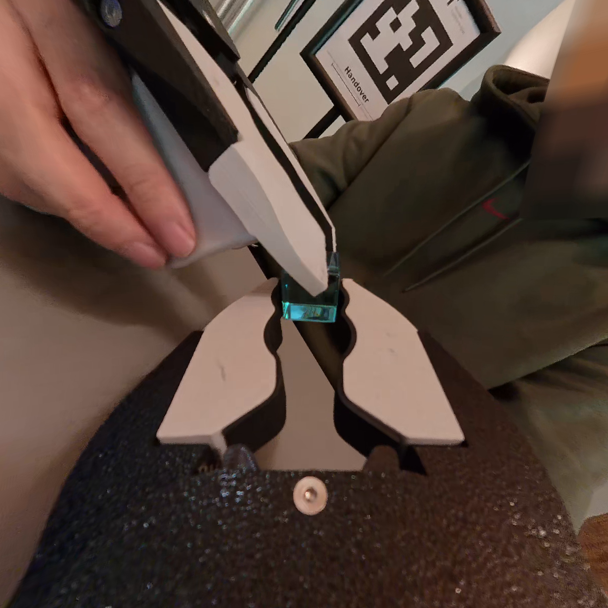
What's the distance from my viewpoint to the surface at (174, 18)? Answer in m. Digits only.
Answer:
0.081
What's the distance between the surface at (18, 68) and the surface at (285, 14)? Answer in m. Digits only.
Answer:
0.933
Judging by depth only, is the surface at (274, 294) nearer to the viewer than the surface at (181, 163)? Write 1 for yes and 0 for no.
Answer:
0
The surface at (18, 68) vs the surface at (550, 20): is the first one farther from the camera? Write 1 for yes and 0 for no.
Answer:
0
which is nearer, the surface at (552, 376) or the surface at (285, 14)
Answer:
surface at (552, 376)
